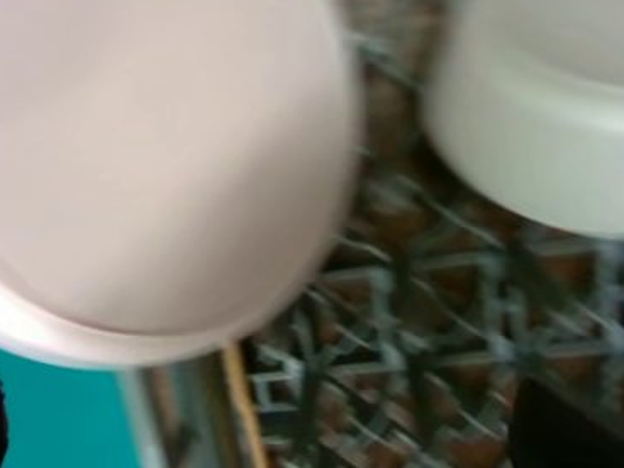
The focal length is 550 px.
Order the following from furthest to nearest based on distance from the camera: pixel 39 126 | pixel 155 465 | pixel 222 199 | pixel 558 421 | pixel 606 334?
1. pixel 606 334
2. pixel 155 465
3. pixel 222 199
4. pixel 39 126
5. pixel 558 421

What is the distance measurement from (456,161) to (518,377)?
15.2 cm

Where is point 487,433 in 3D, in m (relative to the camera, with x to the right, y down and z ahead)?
(0.094, 0.108, 0.315)

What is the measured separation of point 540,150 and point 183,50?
0.114m

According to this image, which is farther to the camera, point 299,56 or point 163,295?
point 299,56

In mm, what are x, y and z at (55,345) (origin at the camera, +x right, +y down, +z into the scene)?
(-74, 32, 153)

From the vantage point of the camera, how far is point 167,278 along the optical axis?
0.173 m

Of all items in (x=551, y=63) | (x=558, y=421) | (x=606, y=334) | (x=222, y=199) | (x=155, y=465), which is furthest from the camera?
(x=606, y=334)

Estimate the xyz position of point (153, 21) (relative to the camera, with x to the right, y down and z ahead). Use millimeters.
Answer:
(-48, -65, 160)

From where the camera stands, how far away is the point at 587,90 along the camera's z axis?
0.160m

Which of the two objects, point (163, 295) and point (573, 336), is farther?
point (573, 336)

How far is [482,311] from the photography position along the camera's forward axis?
0.969 ft

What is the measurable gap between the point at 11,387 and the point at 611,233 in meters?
0.337

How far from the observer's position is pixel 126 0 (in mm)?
153

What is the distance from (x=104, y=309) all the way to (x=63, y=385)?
8.23 inches

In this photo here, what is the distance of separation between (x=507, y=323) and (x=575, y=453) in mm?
221

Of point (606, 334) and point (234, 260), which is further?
point (606, 334)

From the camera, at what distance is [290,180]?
0.205 m

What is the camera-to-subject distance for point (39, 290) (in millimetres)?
144

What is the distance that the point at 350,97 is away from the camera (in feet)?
0.726

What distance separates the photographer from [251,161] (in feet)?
0.629

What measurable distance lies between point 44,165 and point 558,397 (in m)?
0.129

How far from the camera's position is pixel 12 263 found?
13.9cm
